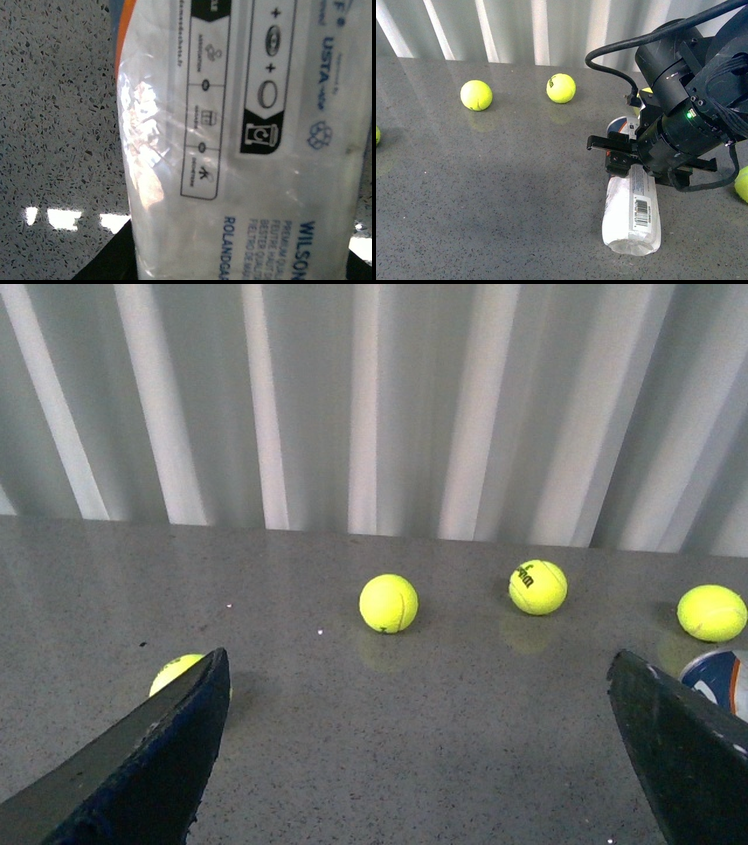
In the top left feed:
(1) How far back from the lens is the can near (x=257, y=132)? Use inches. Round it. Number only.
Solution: 2
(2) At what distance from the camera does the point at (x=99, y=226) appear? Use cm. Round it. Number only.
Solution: 15
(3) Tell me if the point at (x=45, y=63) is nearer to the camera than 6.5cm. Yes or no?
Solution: no
